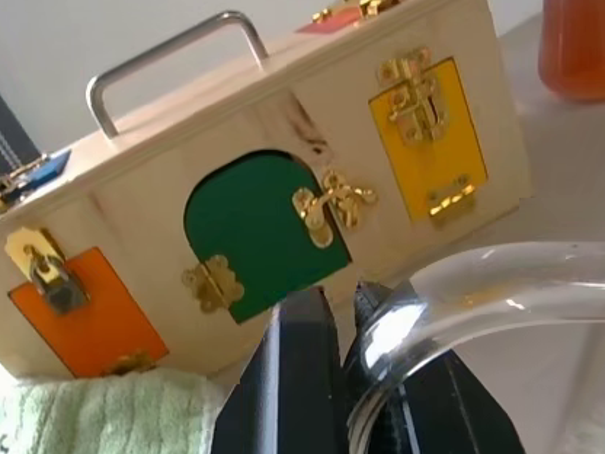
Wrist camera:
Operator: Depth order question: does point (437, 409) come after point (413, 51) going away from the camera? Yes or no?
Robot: No
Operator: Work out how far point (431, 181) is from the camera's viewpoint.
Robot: 28.8 cm or so.
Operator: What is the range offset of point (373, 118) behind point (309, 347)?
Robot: Around 19.6 cm deeper.
